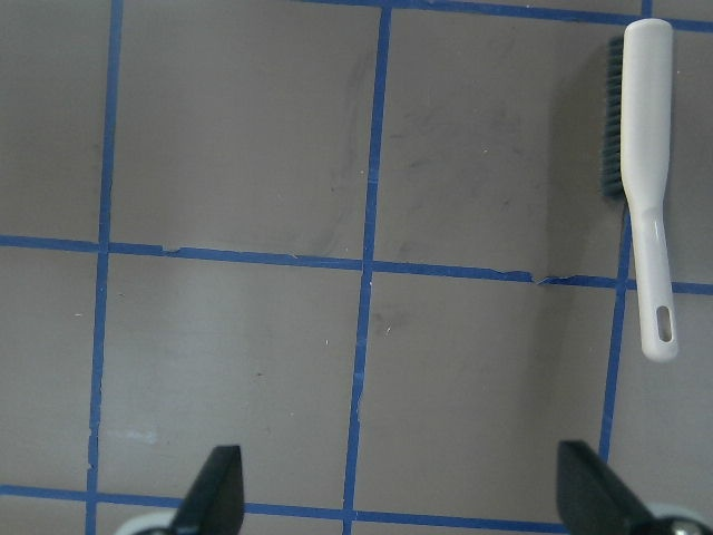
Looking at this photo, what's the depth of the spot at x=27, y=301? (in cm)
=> Close to 47.8cm.
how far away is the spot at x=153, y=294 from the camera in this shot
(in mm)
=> 478mm or so.
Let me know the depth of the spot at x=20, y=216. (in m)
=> 0.472m from the camera.
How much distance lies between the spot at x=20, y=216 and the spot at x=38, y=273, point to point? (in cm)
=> It's about 5.4cm.
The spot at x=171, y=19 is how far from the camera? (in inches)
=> Depth: 18.1in.
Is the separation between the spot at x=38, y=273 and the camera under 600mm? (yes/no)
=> yes
